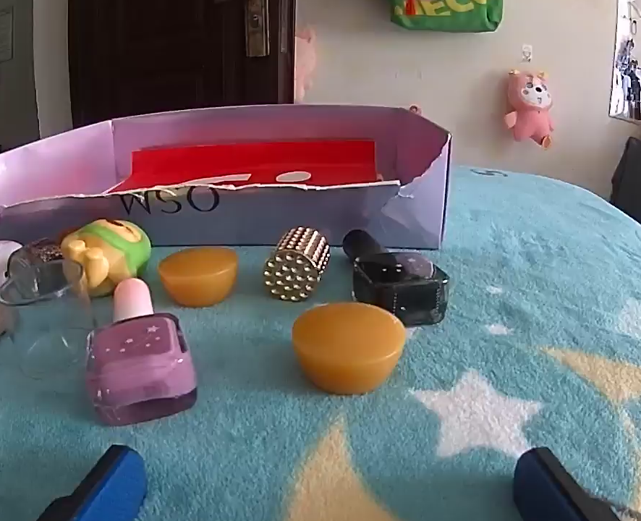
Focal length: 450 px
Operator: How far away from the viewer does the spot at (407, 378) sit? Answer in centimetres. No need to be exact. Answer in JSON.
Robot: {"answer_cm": 14}
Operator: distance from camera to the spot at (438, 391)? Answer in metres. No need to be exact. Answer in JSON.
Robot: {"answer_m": 0.13}
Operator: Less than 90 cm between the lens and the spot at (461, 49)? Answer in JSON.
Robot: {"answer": false}
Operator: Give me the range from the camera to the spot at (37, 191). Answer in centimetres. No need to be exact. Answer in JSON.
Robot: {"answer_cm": 31}
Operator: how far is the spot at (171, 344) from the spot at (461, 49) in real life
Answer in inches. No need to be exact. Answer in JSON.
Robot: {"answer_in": 53}
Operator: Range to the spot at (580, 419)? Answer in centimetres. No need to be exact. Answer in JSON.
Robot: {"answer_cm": 12}
